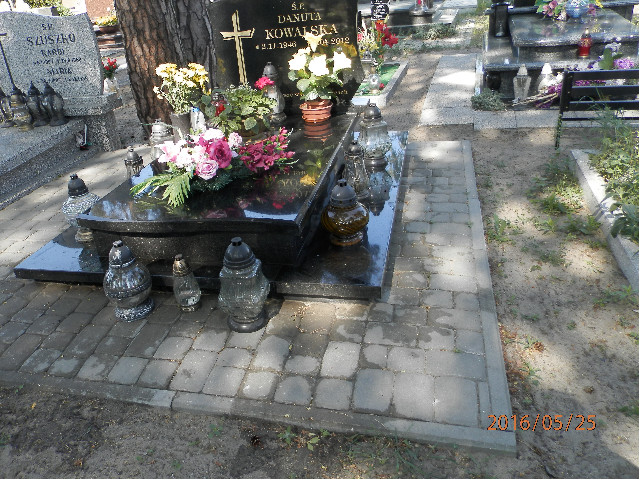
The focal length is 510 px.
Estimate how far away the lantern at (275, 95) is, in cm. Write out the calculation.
Edge pixels: (268, 62), (279, 127)
Real span ~ 43.8 cm
Span in the image = sqrt((279 - 268)**2 + (127 - 62)**2) = 66 px
Distance = focal length * real span / span in the image = 510 * 43.8 / 66 = 338.5 cm
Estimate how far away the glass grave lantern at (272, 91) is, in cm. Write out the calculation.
Edge pixels: (268, 62), (279, 127)
Real span ~ 43.4 cm
Span in the image = sqrt((279 - 268)**2 + (127 - 62)**2) = 66 px
Distance = focal length * real span / span in the image = 510 * 43.4 / 66 = 335.4 cm
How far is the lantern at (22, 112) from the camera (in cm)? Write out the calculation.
Edge pixels: (14, 87), (32, 129)
Real span ~ 39.0 cm
Span in the image = sqrt((32 - 14)**2 + (129 - 87)**2) = 46 px
Distance = focal length * real span / span in the image = 510 * 39.0 / 46 = 432.4 cm
